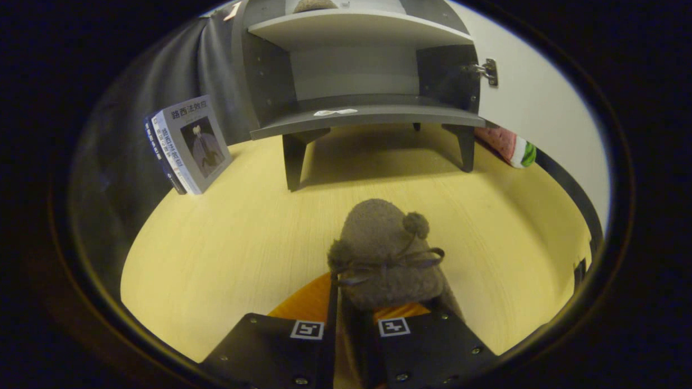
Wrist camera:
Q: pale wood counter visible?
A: Yes
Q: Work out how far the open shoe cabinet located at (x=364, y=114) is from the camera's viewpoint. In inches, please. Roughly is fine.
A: 8
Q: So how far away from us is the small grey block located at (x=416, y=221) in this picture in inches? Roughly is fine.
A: Can't see any small grey block
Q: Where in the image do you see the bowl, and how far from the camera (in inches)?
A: Not visible
